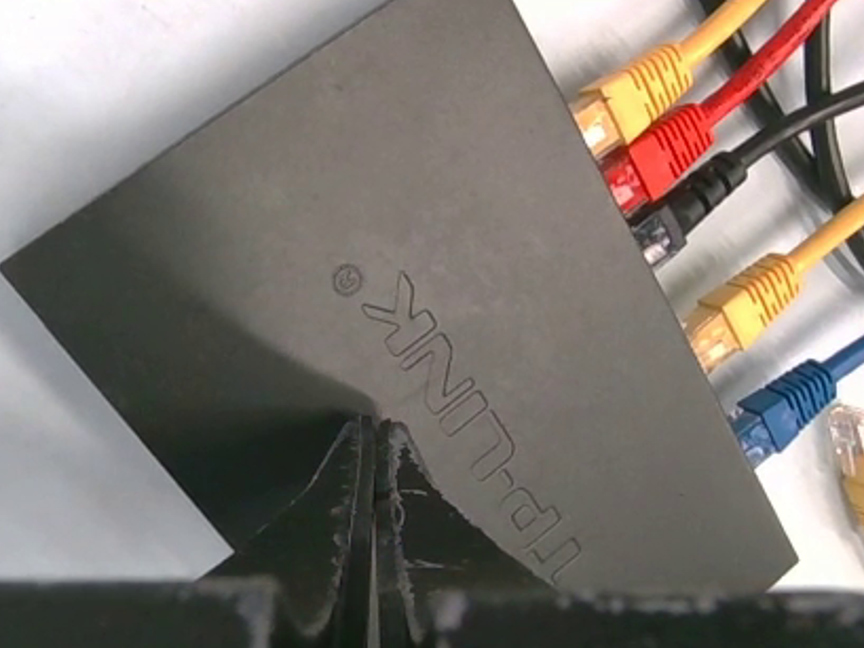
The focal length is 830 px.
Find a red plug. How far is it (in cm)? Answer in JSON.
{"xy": [651, 165], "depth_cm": 16.6}
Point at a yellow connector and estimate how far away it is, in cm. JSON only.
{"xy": [736, 313], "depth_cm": 17.9}
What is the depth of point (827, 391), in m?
0.192
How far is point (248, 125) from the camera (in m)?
0.132
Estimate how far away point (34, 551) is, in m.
0.157
